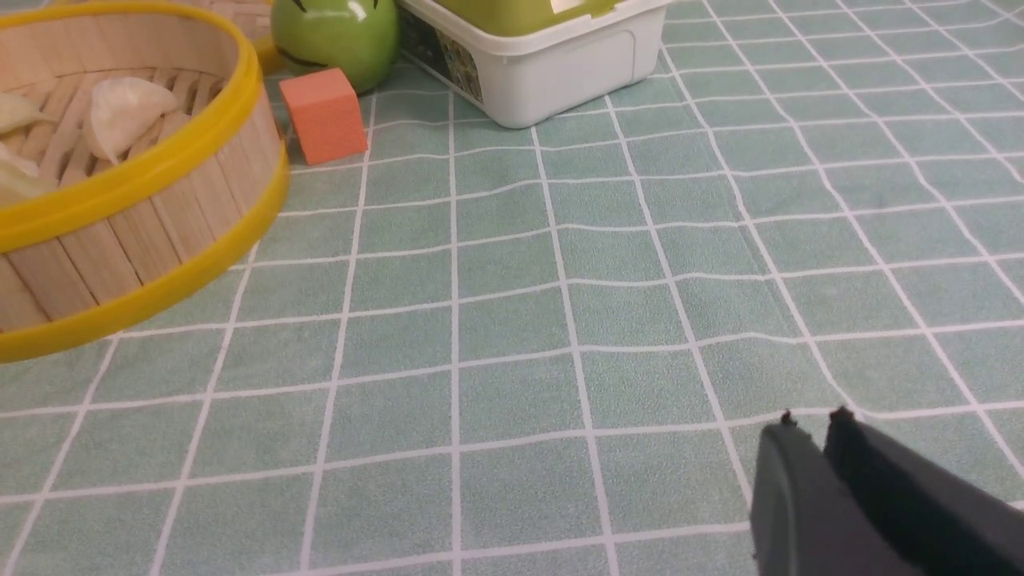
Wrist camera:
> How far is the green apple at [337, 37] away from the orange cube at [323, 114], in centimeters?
around 5.3 centimeters
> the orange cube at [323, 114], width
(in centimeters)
around 3.6 centimeters
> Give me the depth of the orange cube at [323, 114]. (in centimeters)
around 38.1 centimeters
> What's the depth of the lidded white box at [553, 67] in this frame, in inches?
around 15.3 inches
